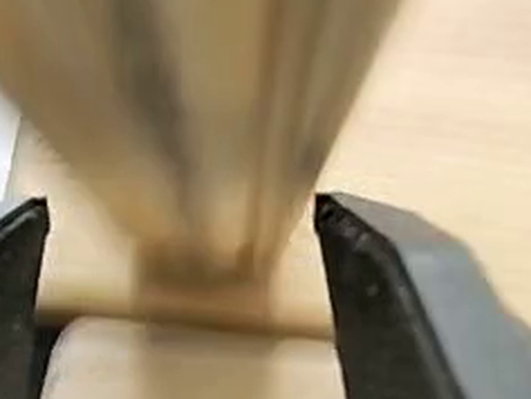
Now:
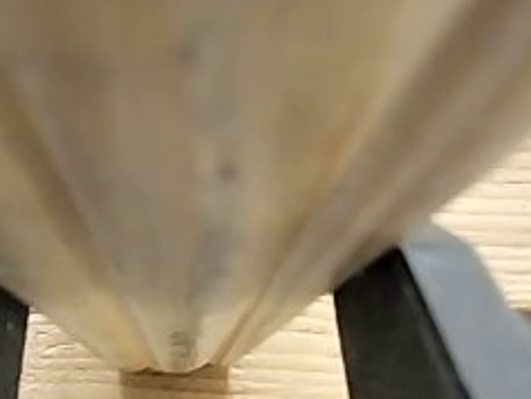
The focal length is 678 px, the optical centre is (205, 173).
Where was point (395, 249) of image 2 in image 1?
on the gripper
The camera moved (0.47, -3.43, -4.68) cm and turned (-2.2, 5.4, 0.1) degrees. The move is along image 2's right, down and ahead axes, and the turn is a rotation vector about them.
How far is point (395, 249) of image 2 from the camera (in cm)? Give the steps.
In image 1: it moves with the camera, so can't triangulate
Depth ≈ 7.4 cm
